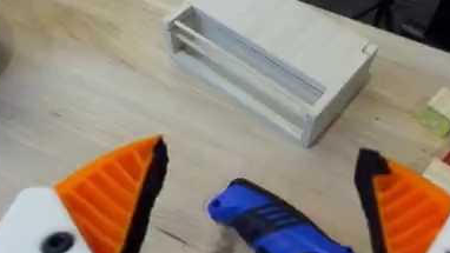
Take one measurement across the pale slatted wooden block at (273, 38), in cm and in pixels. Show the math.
Real size ≈ 12.0 cm
Edges: (235, 99), (298, 1)
Apparent size = √((298 − 235)² + (99 − 1)²) = 117 px
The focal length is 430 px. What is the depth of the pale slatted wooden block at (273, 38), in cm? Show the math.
Depth = focal length × real size ÷ apparent size = 430 × 12.0 ÷ 117 = 44.1 cm
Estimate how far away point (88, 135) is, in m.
0.415
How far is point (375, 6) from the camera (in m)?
1.518
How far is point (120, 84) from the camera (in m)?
0.449
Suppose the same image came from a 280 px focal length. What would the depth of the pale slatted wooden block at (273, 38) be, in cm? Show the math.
Depth = focal length × real size ÷ apparent size = 280 × 12.0 ÷ 117 = 28.7 cm
